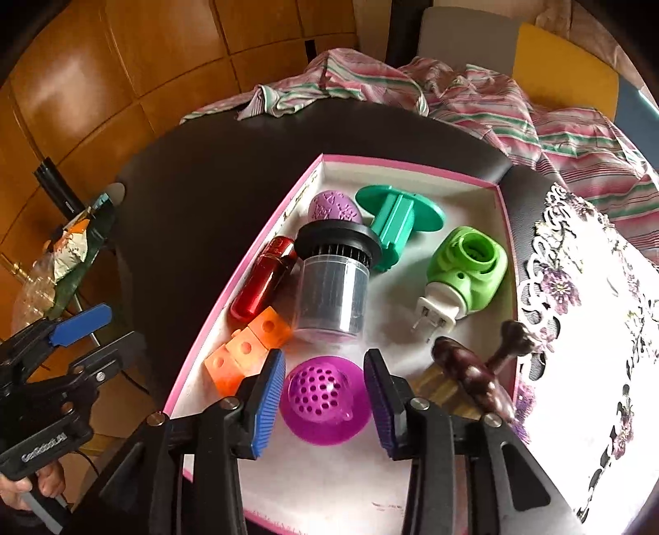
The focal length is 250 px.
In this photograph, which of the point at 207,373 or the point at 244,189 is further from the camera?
the point at 244,189

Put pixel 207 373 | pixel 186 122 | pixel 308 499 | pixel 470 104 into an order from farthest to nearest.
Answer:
1. pixel 186 122
2. pixel 470 104
3. pixel 207 373
4. pixel 308 499

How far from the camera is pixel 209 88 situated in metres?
0.661

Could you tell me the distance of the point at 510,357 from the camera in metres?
0.099

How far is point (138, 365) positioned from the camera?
181mm

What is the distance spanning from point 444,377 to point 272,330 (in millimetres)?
102

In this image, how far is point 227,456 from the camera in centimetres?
5.3

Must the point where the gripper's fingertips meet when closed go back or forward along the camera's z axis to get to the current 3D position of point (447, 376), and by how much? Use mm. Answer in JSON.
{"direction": "back", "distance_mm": 31}

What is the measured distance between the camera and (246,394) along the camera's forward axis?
0.085 metres

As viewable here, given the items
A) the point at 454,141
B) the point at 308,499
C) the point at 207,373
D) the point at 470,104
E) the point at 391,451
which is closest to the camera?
the point at 391,451

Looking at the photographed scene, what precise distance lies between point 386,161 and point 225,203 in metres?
0.192

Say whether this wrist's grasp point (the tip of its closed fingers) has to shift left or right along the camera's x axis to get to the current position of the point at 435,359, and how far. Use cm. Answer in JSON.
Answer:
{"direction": "right", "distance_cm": 5.3}

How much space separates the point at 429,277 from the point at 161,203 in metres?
0.385

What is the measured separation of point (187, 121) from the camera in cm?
60.3

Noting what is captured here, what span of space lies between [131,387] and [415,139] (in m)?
0.467

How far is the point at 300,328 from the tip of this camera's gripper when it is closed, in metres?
0.023

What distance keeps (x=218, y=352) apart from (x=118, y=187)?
0.583 metres

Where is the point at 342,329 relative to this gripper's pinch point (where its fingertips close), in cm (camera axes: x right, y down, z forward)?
(0.9, -1.4, 0.3)

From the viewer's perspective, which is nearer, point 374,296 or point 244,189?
point 374,296

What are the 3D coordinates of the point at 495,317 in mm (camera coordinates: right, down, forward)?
(121, 21, 147)

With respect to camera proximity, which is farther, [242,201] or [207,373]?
[242,201]

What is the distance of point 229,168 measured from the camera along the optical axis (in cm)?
33.2

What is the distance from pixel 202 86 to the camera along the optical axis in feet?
2.083

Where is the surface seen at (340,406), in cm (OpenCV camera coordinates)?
(0.8, 5.7, 11.2)

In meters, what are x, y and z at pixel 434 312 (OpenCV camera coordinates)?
(0.067, 0.016, 0.143)

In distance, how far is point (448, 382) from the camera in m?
0.097

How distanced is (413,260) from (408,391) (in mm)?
127
